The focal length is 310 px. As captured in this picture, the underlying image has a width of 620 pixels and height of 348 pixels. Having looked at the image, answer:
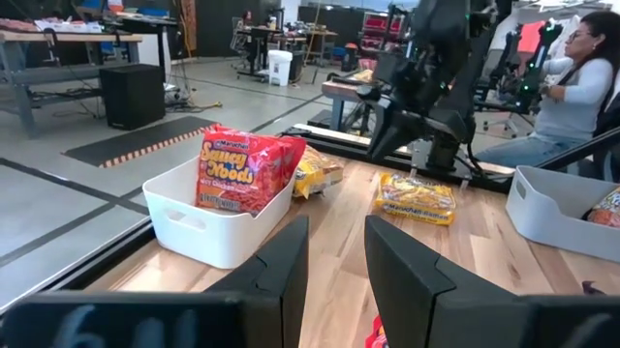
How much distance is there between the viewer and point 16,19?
2.85 meters

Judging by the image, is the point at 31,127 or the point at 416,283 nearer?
the point at 416,283

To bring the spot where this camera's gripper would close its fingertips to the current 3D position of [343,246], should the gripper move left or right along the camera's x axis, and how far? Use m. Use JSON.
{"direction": "right", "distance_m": 0.034}

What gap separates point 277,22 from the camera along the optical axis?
216.61 inches

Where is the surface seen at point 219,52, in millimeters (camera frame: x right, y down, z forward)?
(-1757, -2359, 5933)

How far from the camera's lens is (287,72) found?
5.76m

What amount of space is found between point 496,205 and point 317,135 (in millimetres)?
438

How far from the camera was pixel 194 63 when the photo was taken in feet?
20.77

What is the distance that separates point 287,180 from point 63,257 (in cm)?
161.1

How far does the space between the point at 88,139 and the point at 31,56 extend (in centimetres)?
96.0

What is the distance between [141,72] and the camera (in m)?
3.16

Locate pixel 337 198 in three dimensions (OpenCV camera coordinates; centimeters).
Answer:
(4.6, 3.9, 56.2)

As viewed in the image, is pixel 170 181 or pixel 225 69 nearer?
pixel 170 181

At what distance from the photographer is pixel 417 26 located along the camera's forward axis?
381 mm

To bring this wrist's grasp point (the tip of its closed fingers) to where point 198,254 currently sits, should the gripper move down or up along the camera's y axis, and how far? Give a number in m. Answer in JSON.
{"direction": "down", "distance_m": 0.074}

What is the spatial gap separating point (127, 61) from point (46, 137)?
139.4 centimetres

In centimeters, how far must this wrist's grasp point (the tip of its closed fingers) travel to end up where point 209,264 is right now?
30.9

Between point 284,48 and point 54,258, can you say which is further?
point 284,48

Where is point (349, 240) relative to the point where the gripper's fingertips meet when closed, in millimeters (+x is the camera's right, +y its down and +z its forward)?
(43, 73, 343)

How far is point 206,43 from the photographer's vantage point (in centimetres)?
584.9

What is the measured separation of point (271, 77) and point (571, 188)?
5.77 m

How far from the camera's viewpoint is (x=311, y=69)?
596.7cm

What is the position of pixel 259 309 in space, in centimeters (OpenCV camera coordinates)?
(-0.6, 1.6, 3.8)

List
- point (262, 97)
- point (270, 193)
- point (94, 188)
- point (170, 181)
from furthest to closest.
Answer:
point (262, 97)
point (94, 188)
point (270, 193)
point (170, 181)

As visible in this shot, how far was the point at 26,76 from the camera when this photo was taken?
2.77 meters

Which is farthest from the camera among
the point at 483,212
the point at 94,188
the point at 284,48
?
the point at 284,48

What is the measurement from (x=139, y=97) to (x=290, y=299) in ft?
12.17
